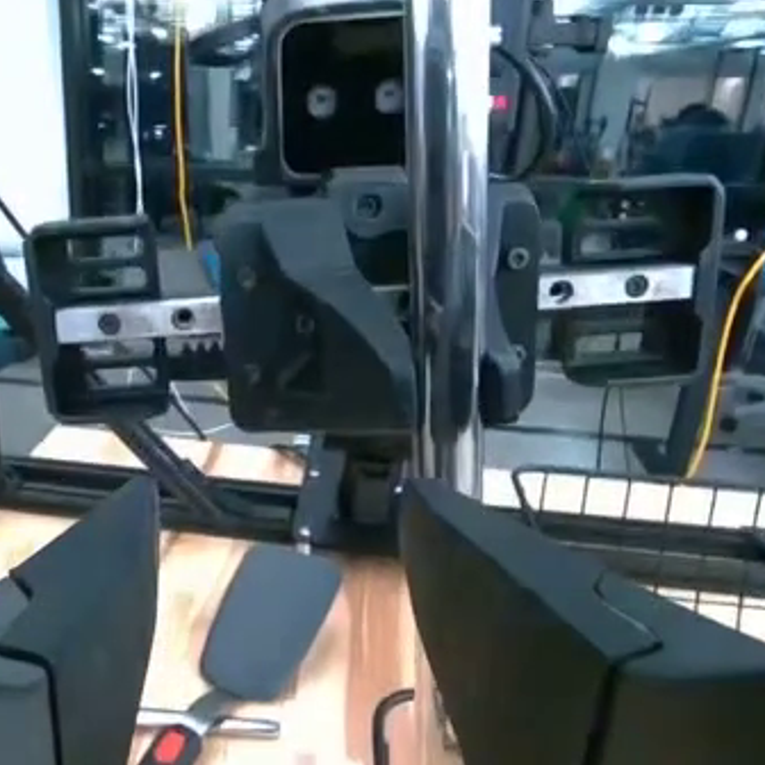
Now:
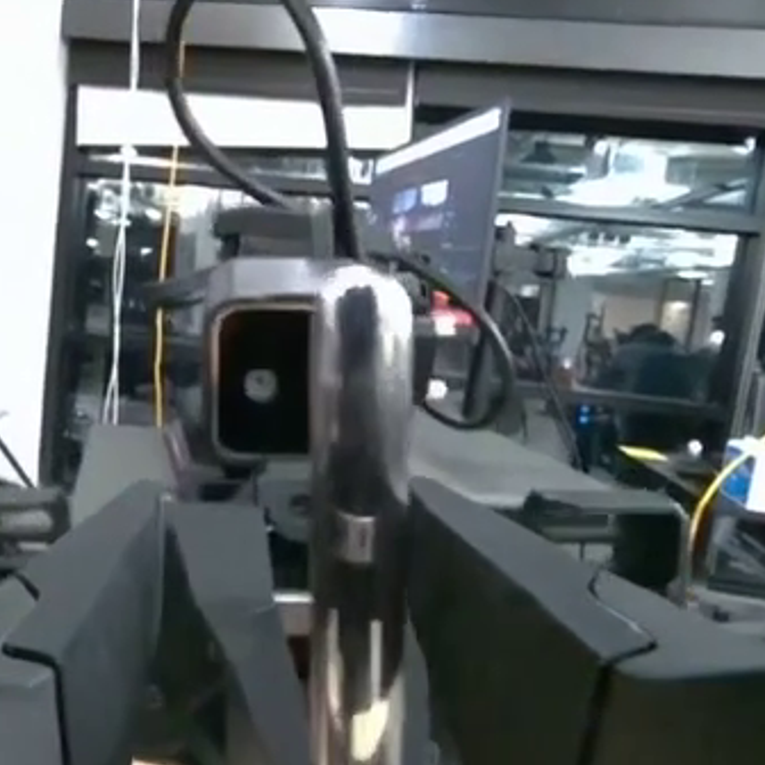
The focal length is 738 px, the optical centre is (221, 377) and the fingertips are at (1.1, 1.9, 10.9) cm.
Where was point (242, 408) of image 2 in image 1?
[304, 131]
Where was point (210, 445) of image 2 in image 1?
[278, 166]
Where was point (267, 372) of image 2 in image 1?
[327, 89]
